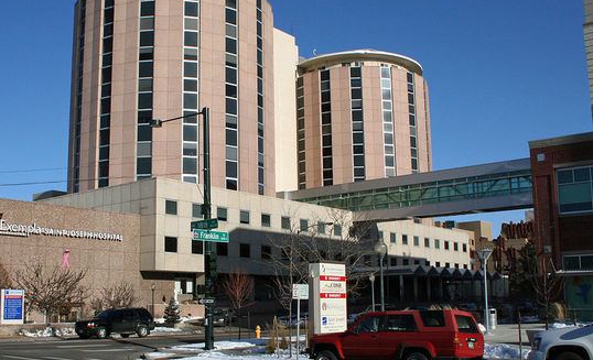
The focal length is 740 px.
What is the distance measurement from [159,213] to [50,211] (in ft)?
32.9

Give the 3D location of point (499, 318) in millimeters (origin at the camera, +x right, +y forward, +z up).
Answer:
(14552, 54170, -9956)

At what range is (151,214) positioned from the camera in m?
64.0

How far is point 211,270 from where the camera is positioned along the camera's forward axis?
29.4 meters

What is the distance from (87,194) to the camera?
70.0 metres

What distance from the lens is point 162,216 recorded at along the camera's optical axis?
64358mm

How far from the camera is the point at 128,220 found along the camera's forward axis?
208ft

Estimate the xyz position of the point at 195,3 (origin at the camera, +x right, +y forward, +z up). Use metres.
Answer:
(-10.82, 78.72, 18.93)

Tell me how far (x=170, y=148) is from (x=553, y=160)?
1690 inches

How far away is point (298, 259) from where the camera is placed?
6891 cm

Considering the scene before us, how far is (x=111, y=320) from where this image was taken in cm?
4297

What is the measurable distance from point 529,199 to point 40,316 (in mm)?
42032

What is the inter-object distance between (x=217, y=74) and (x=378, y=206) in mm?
22079

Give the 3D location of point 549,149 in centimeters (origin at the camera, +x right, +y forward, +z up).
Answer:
(1390, 4162, 171)

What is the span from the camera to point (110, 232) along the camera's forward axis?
61.5 m

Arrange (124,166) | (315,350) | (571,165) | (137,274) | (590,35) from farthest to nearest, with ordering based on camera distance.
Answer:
1. (124,166)
2. (137,274)
3. (590,35)
4. (571,165)
5. (315,350)

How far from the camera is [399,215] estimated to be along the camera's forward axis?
7709cm

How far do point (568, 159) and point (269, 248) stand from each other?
39.7 m

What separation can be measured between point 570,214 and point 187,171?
42564 millimetres

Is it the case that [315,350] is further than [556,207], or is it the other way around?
[556,207]

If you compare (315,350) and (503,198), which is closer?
(315,350)

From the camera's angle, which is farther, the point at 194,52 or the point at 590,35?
the point at 194,52

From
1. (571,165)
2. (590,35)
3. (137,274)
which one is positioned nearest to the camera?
(571,165)
